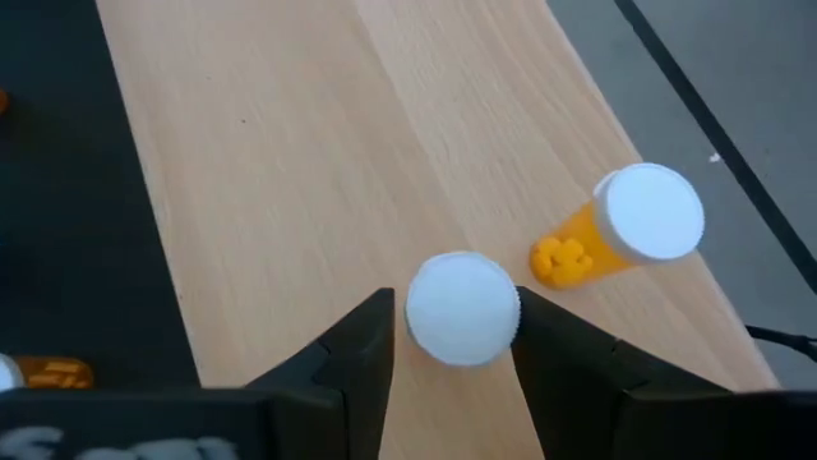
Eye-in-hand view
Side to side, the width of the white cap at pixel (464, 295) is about 1.0in.
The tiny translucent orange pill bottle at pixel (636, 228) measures 1.0in across.
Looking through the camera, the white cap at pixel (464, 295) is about 3.7in away.
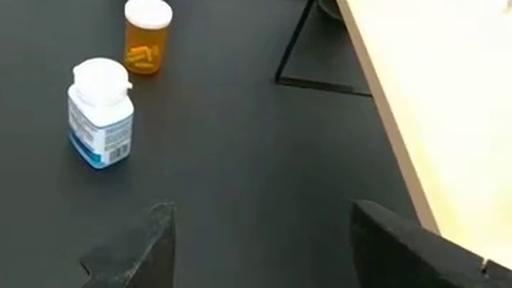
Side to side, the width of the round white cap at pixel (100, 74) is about 1.6in.
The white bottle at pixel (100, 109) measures 2.0in across.
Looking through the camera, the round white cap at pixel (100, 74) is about 13.7in away.
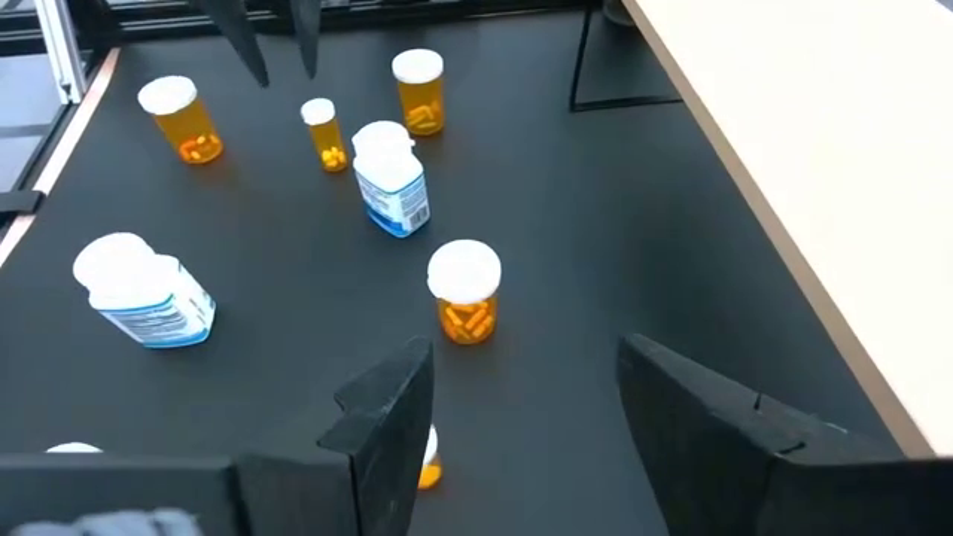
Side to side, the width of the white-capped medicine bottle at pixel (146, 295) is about 2.2in.
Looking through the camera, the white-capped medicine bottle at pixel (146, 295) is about 11.7in away.
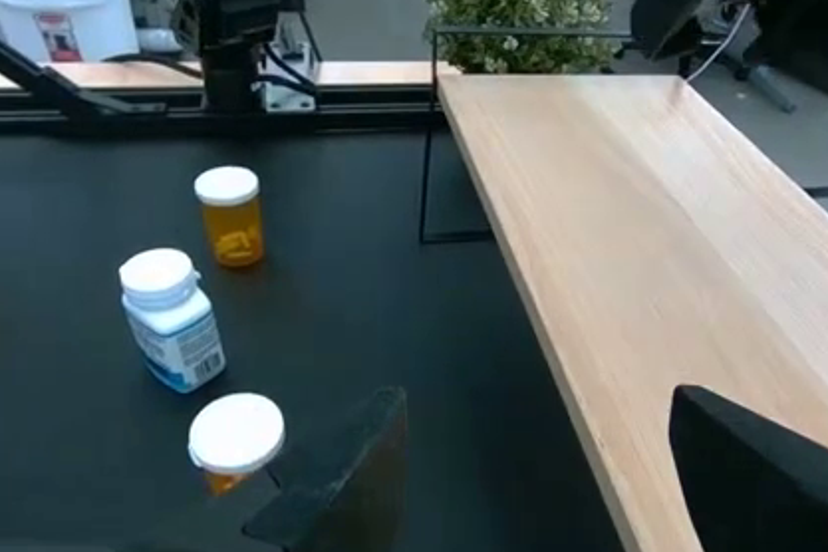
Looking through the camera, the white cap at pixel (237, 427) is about 12.4in away.
